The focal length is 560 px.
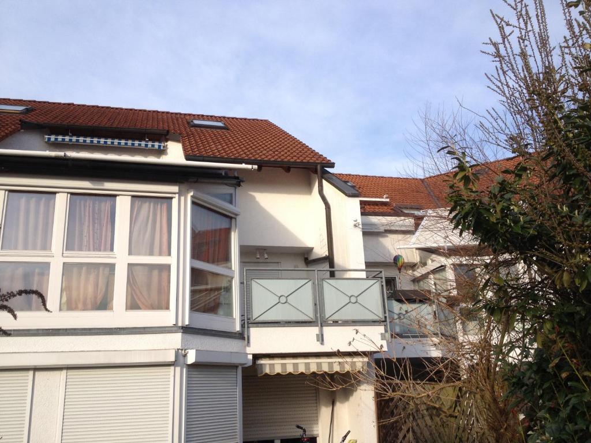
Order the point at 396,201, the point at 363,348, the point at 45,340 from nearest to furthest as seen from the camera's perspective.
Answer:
1. the point at 45,340
2. the point at 363,348
3. the point at 396,201

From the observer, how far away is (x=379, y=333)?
1151 cm

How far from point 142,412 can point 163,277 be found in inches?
86.3

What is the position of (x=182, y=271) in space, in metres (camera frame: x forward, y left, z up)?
(9.77, 1.95, -0.87)

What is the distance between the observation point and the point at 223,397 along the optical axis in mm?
9992

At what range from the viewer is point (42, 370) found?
8633mm

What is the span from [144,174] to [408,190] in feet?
42.0

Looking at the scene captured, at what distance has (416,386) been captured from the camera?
32.9ft

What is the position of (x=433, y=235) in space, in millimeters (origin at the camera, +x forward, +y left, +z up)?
(15727, -3832, -394)

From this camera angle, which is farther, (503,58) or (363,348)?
(363,348)

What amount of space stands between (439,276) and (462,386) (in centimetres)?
592

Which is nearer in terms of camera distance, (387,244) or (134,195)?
(134,195)

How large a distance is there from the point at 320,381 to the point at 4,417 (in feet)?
22.2

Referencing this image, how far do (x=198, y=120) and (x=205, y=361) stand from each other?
1028 cm

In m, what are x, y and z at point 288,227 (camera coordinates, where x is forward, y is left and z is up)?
(14.05, 0.18, -0.15)

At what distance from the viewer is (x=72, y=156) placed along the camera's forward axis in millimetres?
9172

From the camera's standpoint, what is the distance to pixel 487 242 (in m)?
6.15

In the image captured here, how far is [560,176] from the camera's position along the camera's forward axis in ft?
19.6

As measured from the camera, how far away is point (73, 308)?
909 centimetres

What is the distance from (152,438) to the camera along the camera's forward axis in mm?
8719

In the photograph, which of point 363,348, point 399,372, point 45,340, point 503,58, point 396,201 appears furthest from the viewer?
point 396,201

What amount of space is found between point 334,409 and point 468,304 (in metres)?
4.07

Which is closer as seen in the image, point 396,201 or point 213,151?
point 213,151
